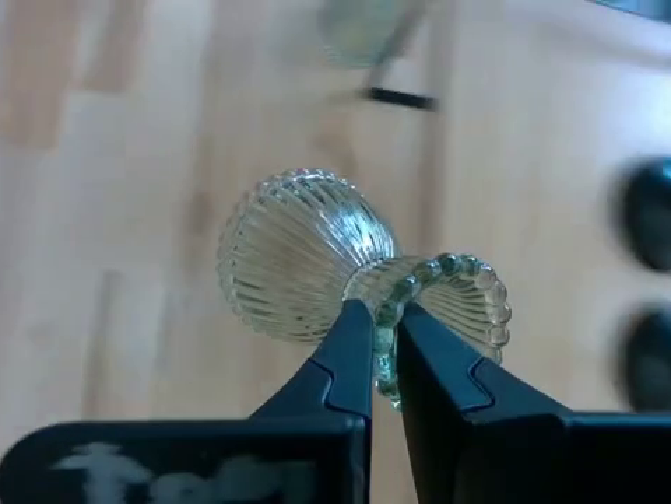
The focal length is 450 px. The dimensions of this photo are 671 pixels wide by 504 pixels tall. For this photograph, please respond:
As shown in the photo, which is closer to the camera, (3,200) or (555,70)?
(555,70)

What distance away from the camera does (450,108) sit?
22.5 cm

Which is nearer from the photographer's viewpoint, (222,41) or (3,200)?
(3,200)

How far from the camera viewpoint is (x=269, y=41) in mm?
360

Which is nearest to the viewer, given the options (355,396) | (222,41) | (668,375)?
(355,396)

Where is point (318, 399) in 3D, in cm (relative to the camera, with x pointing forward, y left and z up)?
(6.2, 0.2, -2.0)

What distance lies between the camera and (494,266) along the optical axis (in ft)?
0.725

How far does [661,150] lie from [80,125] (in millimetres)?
376

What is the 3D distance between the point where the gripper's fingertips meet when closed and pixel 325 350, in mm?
34

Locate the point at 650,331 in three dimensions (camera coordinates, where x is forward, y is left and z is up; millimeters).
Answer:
(231, -165, -41)

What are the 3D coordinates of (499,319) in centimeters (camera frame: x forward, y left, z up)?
(12.6, -4.6, -1.9)

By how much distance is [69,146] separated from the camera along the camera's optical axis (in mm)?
318

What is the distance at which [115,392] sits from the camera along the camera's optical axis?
0.308 metres

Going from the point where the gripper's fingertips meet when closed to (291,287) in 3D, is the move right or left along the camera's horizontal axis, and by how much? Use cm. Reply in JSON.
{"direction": "left", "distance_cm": 2.8}

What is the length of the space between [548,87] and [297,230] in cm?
17.7

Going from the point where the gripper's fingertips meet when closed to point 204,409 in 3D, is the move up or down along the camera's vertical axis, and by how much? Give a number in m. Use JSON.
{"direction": "down", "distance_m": 0.093}

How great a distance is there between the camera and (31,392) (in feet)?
0.975

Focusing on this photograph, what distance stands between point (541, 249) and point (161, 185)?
0.257 metres

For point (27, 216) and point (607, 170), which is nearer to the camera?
point (607, 170)

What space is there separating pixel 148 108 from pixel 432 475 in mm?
332

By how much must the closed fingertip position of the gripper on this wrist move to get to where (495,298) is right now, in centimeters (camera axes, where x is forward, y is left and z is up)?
(1.5, -3.1, 0.5)

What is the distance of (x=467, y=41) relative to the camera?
0.231 meters

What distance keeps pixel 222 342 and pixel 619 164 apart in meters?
0.277

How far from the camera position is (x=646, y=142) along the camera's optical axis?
251mm

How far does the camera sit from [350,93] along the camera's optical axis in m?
0.371

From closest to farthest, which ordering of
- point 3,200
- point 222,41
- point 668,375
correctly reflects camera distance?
point 668,375 → point 3,200 → point 222,41

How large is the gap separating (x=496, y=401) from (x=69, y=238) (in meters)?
0.324
